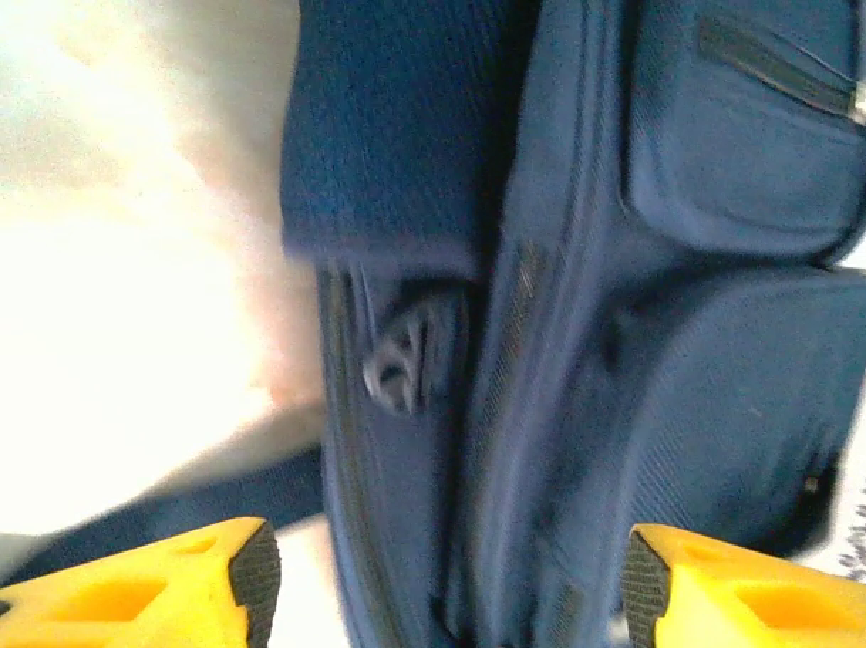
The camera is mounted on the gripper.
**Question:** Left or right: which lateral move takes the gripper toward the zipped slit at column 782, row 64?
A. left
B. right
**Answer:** B

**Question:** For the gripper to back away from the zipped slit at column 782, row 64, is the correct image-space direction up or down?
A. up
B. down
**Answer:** B

